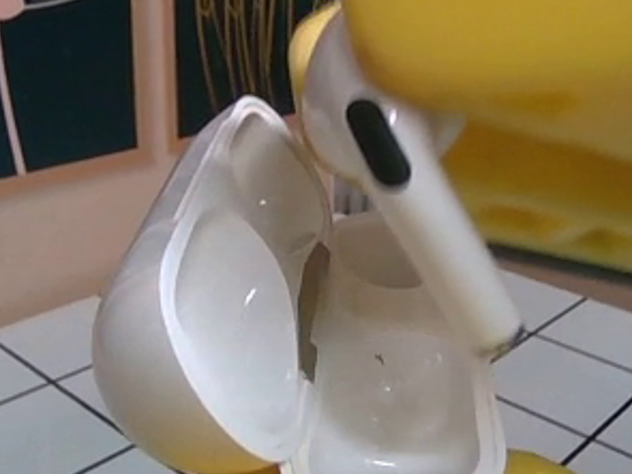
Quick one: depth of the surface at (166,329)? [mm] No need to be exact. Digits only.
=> 69
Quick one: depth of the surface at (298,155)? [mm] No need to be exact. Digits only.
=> 117
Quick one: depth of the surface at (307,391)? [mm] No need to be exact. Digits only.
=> 85
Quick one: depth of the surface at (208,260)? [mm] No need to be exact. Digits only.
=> 83
